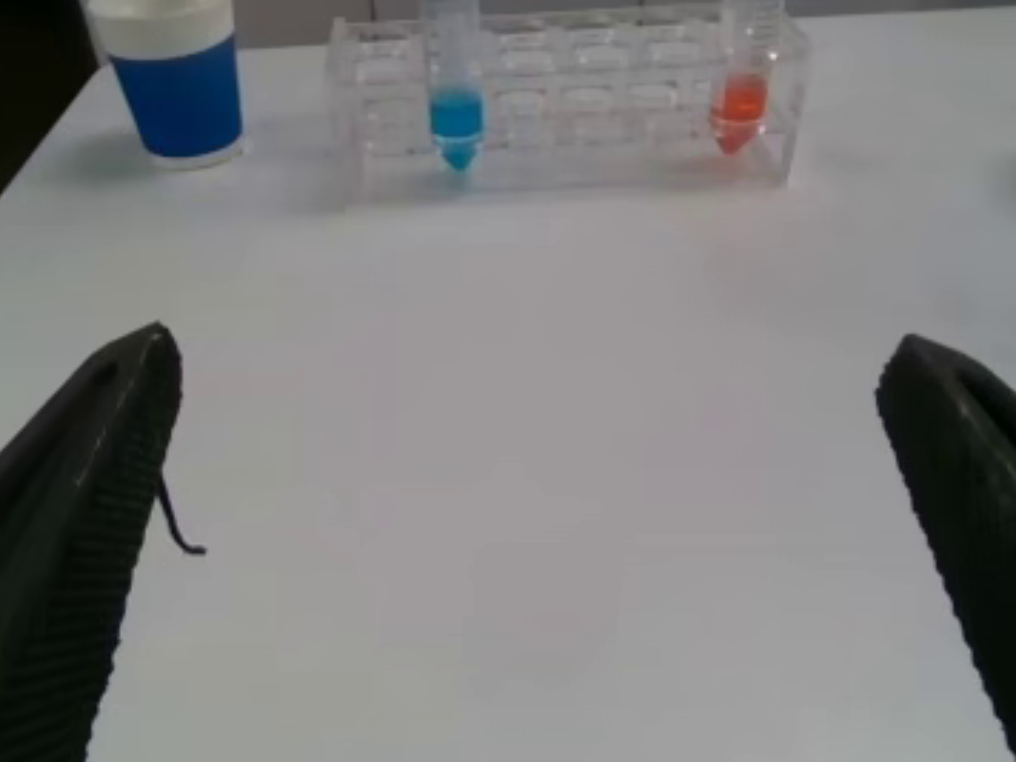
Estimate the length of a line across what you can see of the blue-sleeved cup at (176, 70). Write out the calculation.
Physical size ~ 6.3 cm
Edge pixels: (119, 74), (236, 66)
Size in the image = sqrt((236 - 119)**2 + (74 - 66)**2) = 117 px
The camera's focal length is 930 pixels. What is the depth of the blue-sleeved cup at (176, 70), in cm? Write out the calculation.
Distance = focal length * physical size / size in the image = 930 * 6.3 / 117 = 50.1 cm
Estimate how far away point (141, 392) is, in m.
0.103
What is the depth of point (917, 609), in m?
0.287
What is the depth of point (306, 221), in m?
0.484
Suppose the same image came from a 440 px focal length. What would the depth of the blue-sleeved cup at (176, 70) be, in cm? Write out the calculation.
Distance = focal length * physical size / size in the image = 440 * 6.3 / 117 = 23.7 cm
